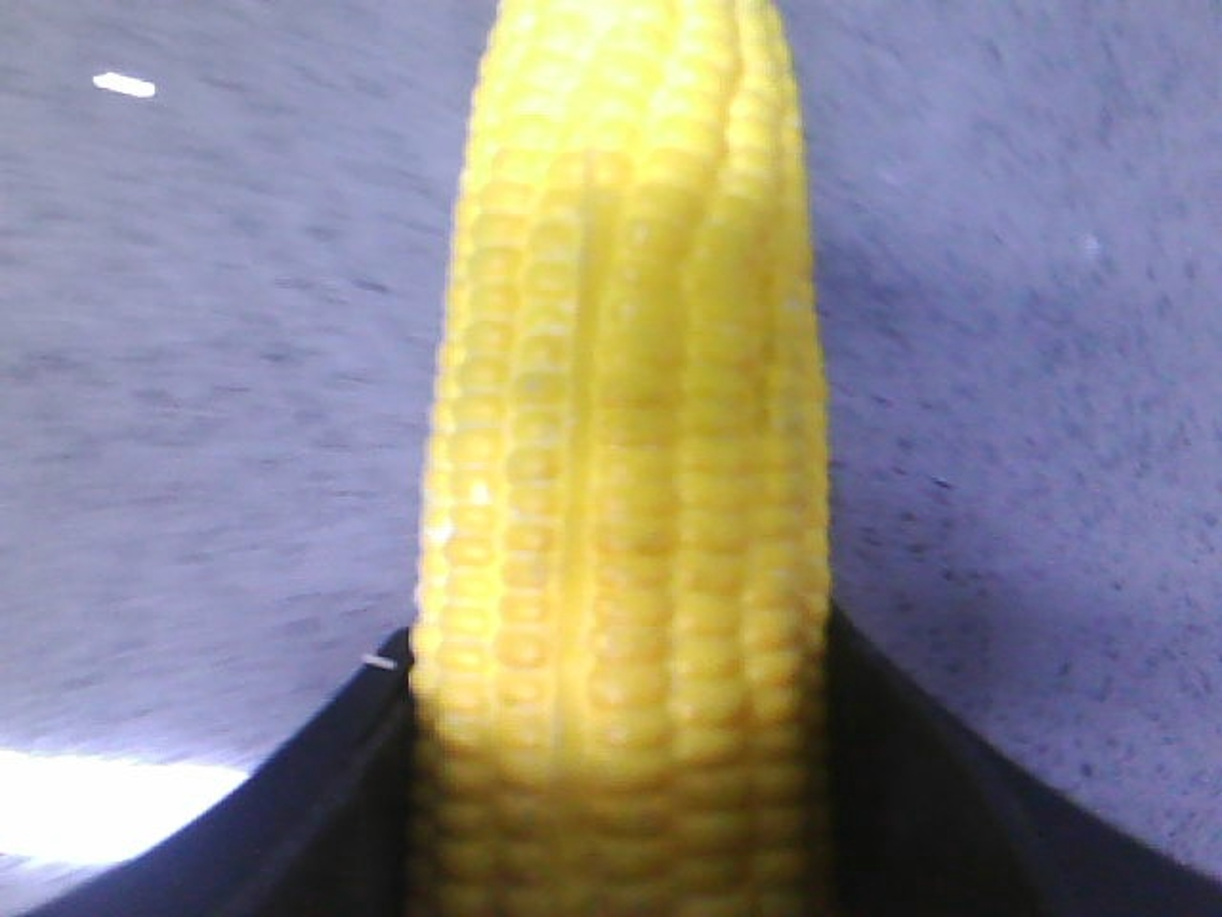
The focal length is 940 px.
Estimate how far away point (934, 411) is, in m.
0.213
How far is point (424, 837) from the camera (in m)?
0.071
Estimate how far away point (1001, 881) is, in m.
0.063
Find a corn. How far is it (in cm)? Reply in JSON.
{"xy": [631, 440], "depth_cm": 9.6}
